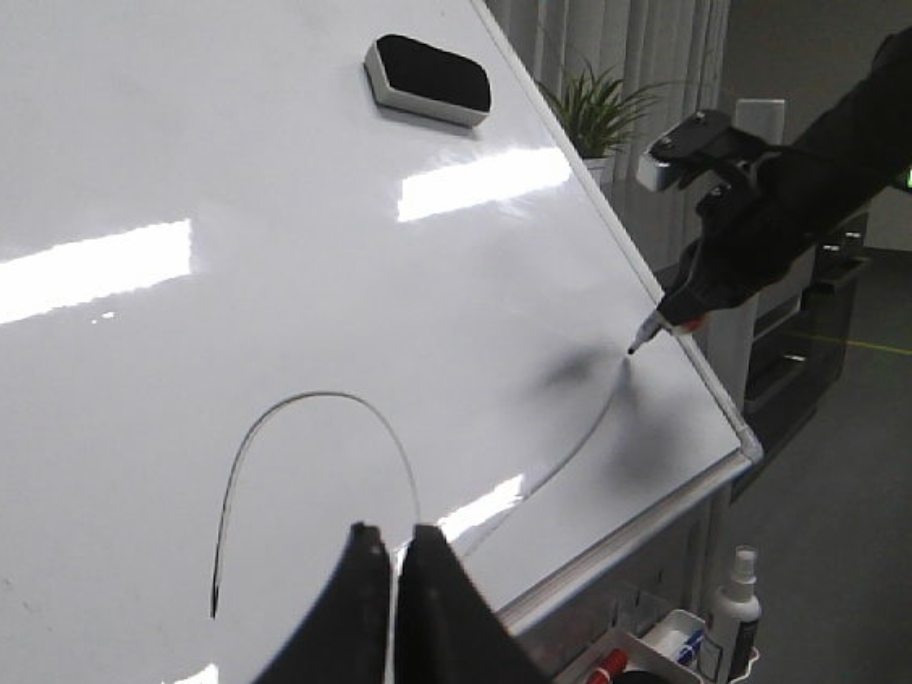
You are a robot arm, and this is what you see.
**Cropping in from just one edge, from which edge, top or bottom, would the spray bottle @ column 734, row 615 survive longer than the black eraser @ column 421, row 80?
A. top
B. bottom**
A

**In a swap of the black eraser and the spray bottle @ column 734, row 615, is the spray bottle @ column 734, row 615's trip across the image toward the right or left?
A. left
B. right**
A

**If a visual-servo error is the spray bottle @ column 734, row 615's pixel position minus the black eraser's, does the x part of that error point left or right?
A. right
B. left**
A

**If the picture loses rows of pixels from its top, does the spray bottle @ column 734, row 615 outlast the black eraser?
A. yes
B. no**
A

